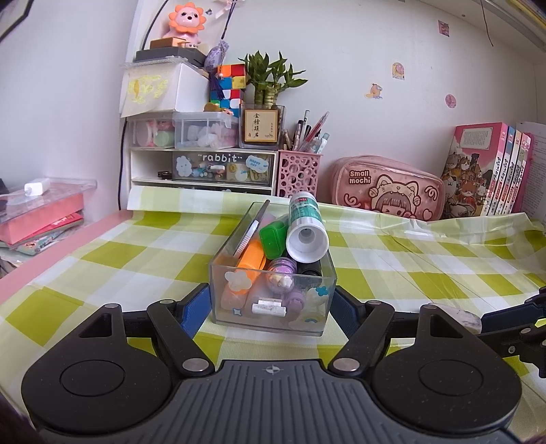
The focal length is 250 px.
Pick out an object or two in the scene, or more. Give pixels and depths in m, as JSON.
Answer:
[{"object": "pink cartoon pencil case", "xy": [385, 188], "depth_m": 0.401}, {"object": "tabletop", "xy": [102, 252], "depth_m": 0.224}, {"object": "lion toy", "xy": [184, 20], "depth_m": 0.319}]

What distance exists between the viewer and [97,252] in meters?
0.224

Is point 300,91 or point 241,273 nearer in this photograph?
point 241,273

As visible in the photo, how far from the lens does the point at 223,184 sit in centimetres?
35.1

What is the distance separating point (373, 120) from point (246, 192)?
1.008 ft

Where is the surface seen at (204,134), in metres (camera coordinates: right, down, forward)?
(-0.093, -0.132, 0.325)

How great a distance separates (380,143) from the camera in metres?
0.464

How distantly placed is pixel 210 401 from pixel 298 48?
0.537m

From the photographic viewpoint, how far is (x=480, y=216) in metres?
0.323

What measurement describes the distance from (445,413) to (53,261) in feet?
1.005

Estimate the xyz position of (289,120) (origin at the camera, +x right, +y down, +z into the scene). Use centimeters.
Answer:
(3.3, -21.1, 45.8)

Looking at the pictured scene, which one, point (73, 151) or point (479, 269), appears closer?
point (479, 269)

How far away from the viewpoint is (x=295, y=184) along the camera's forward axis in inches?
17.21

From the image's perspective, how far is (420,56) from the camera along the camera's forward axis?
38.5 centimetres

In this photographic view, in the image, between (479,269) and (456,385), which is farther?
(479,269)

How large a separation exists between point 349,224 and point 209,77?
343mm

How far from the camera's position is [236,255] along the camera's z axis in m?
0.165

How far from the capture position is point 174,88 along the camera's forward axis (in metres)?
0.277
